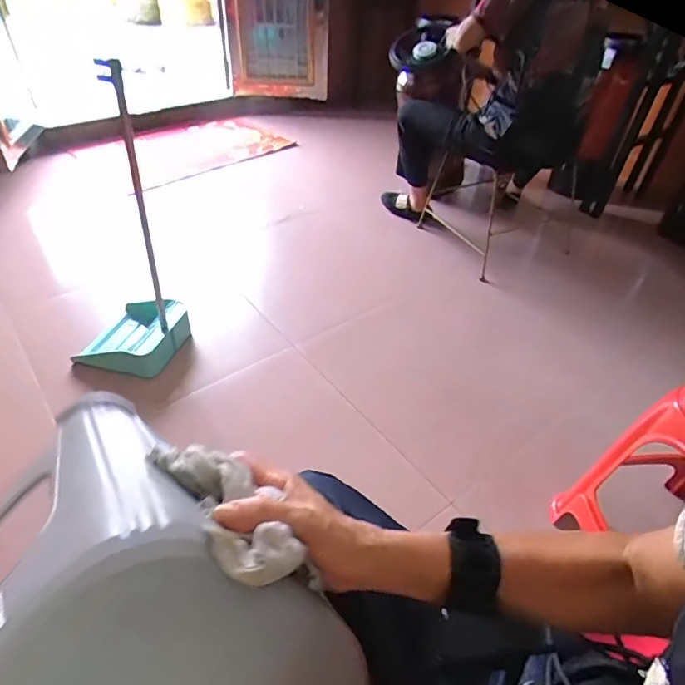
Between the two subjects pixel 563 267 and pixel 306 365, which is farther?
pixel 563 267

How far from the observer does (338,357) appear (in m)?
1.614

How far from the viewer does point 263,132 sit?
2022 millimetres

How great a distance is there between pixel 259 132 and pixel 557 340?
1434 millimetres

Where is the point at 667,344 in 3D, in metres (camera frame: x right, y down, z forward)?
(0.899, 0.006, 1.354)

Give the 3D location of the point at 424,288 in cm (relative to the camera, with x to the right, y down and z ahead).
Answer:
(24.9, -16.6, 149.1)

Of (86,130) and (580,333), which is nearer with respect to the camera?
(580,333)

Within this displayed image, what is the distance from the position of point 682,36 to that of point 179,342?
132.6cm

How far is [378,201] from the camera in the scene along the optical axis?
164.6 centimetres

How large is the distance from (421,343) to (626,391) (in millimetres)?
589

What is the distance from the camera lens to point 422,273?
1.497 metres

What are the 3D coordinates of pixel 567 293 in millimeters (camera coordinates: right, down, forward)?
(633, -137, 1381)

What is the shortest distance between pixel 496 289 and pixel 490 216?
218 mm

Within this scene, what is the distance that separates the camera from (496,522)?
0.960 meters

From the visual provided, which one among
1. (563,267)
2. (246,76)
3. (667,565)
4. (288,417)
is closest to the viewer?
(667,565)

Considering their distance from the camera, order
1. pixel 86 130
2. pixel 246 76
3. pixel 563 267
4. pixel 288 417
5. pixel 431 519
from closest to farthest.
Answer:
pixel 431 519 → pixel 288 417 → pixel 563 267 → pixel 86 130 → pixel 246 76

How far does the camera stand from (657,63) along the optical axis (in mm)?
1045

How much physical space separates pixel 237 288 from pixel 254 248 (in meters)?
0.188

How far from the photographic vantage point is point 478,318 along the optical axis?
4.710 ft

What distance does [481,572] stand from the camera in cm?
35.5

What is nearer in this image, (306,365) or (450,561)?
(450,561)

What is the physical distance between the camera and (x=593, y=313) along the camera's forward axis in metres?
1.383

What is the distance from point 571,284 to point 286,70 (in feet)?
5.002
